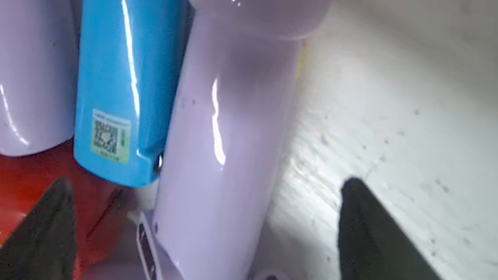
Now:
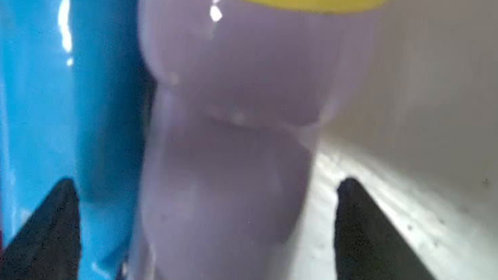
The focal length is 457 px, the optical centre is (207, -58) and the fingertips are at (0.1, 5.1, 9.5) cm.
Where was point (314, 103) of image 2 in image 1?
[297, 22]
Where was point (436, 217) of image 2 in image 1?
[382, 138]
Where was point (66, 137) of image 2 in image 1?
[132, 56]
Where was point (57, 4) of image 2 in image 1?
out of view
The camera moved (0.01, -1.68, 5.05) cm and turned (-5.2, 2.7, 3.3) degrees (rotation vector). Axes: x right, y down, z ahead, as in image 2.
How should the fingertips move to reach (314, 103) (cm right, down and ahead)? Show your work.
In image 1: (297, 22)
Lens distortion: small
Without the rotation = (297, 22) rotated by (5.2, -2.7, -3.3) degrees = (277, -25)
Parallax in y = -25 − 103 = -128 px
Pixels from centre = -25 − (-58) = 33 px
Depth = (focal length × move down − pixels from centre × move ahead) / parallax = (457 × (-1.68) − 33 × 5.05) / (-128) = (-767.76 − 166.65) / (-128) = -934.41 / (-128) = 7.3 cm
Right of the camera ≈ 1.7 cm
Down from the camera ≈ 2.4 cm
Offset = (right, down, depth) − fingertips = (1.7, 2.4, 7.3) − (0.1, 5.1, 9.5) = (1.6, -2.7, -2.2) cm
Would closing now pinch that exact spot? no
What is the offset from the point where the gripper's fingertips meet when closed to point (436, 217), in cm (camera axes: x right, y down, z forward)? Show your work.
In image 1: (382, 138)
Lens distortion: small
Without the rotation = (382, 138) rotated by (5.2, -2.7, -3.3) degrees = (362, 79)
Parallax in y = 79 − 217 = -138 px
Pixels from centre = 79 − (-58) = 137 px
Depth = (focal length × move down − pixels from centre × move ahead) / parallax = (457 × (-1.68) − 137 × 5.05) / (-138) = (-767.76 − 691.85) / (-138) = -1459.61 / (-138) = 10.6 cm
Right of the camera ≈ 5.3 cm
Down from the camera ≈ 6.0 cm
Offset = (right, down, depth) − fingertips = (5.3, 6.0, 10.6) − (0.1, 5.1, 9.5) = (5.2, 0.9, 1.1) cm
Would closing now pinch that exact spot? no
